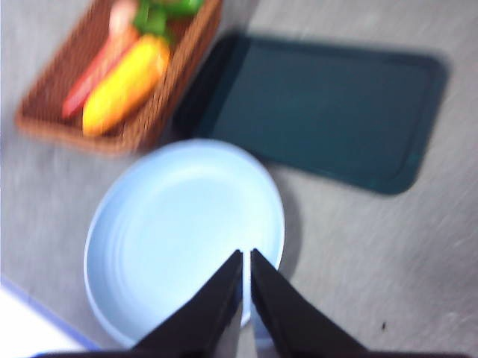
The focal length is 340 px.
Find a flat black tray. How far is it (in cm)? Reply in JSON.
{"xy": [328, 112], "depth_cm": 34.4}
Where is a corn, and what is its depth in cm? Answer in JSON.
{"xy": [127, 83], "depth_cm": 38.1}
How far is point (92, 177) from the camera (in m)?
0.405
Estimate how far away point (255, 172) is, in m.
0.317
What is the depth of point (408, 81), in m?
0.333
